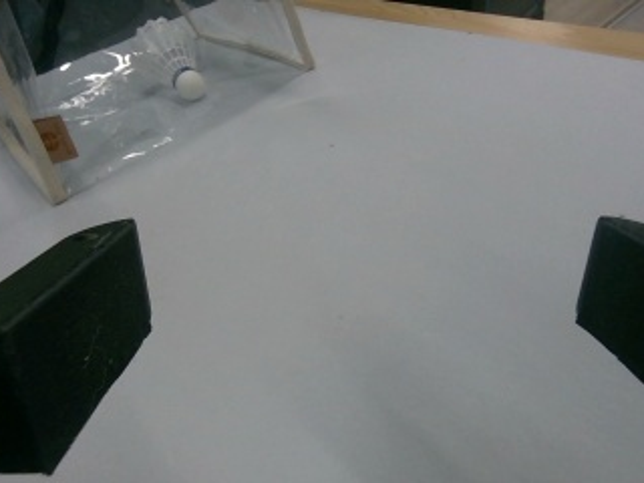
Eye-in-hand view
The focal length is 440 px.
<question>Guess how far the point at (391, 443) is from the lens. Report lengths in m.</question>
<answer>0.162 m</answer>
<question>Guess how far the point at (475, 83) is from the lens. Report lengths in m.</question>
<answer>0.338 m</answer>
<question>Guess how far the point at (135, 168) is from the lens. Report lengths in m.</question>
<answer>0.339 m</answer>
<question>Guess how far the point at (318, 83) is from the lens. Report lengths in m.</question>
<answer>0.387 m</answer>
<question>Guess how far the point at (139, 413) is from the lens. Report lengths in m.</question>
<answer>0.191 m</answer>
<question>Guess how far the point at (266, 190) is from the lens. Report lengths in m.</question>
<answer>0.290 m</answer>
